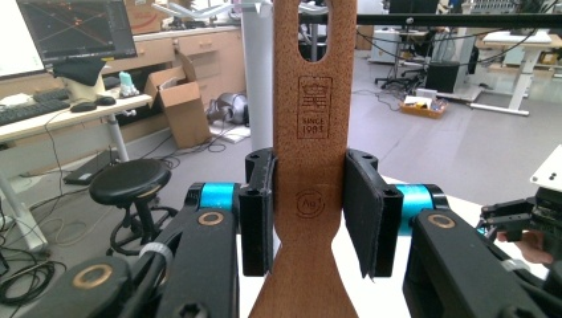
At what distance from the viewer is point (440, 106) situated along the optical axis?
285.2 centimetres

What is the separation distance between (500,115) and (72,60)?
348.9cm

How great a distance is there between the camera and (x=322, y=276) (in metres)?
0.098

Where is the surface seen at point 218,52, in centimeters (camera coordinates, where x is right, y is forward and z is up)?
(-65.4, 297.0, 110.5)

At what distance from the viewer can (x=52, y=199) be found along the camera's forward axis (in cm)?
181.0

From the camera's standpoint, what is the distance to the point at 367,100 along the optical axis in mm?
3328

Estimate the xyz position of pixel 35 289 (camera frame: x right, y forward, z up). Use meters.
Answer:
(-1.051, 1.222, -0.557)

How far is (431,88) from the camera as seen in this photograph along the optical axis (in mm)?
3284

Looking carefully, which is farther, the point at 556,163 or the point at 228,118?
the point at 228,118

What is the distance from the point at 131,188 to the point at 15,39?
0.937 metres

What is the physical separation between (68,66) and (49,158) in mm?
573

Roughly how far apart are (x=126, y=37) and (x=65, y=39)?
297 mm

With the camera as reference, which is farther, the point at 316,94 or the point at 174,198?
the point at 174,198

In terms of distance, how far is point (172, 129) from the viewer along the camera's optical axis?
226.2 centimetres

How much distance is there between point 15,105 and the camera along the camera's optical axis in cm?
134.0

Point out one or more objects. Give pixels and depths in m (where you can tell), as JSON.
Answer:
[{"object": "white pole", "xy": [259, 73]}, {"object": "stool", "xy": [129, 184], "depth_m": 1.130}, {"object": "monitor", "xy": [73, 31], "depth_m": 1.481}, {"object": "spatula", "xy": [312, 164], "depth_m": 0.090}]

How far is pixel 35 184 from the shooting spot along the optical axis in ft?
6.464

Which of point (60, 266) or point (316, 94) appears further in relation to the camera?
point (60, 266)
